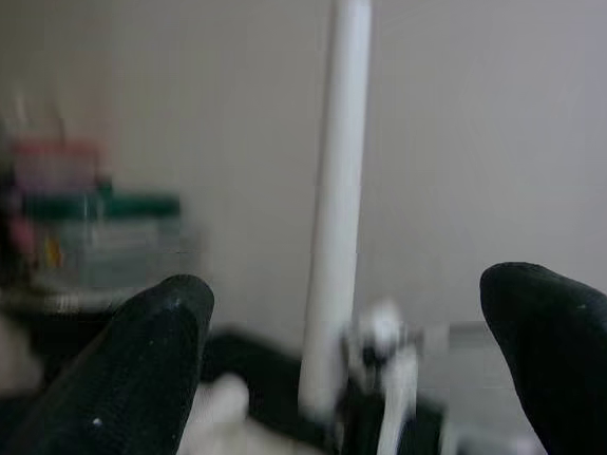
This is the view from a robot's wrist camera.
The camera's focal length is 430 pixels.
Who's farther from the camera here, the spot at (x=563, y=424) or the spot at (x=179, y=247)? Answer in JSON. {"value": "spot at (x=179, y=247)"}
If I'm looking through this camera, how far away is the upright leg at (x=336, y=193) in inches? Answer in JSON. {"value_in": 12}
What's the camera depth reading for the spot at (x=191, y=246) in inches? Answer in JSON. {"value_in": 36}
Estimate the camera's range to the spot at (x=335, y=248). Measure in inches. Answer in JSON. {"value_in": 12}
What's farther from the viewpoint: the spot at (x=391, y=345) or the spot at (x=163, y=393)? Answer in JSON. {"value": "spot at (x=391, y=345)"}
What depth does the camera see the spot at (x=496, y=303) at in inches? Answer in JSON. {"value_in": 4}
